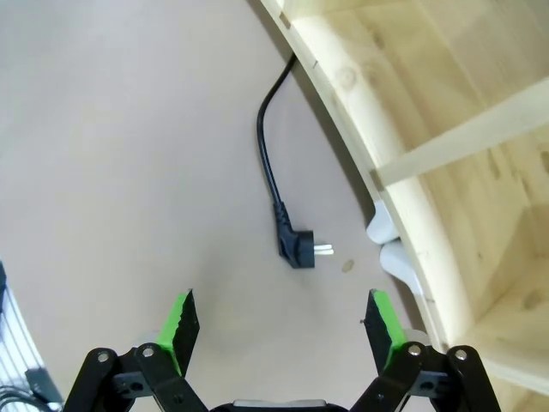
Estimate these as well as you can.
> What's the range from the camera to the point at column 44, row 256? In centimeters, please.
Estimated at 26 cm.
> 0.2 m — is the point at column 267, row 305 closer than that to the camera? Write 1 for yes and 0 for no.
0
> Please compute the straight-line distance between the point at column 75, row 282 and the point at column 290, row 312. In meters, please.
Straight line: 0.22 m.
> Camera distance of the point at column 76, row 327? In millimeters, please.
Around 259 mm.
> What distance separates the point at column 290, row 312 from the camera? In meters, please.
It's 0.30 m away.
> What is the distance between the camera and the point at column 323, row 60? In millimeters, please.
Roughly 266 mm from the viewpoint.
